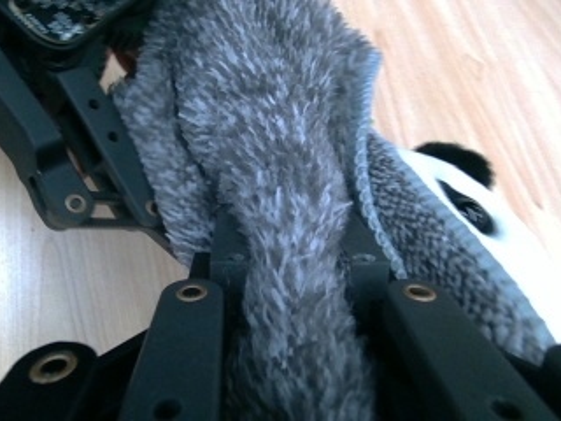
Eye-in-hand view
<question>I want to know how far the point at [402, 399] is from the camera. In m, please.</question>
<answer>about 0.066 metres</answer>
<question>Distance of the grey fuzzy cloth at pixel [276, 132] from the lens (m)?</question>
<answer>about 0.090 metres</answer>
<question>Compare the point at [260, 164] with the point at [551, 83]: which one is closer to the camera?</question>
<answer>the point at [260, 164]</answer>
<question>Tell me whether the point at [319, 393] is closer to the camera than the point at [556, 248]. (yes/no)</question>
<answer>yes</answer>
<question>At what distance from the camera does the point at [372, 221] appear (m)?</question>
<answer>about 0.095 metres</answer>
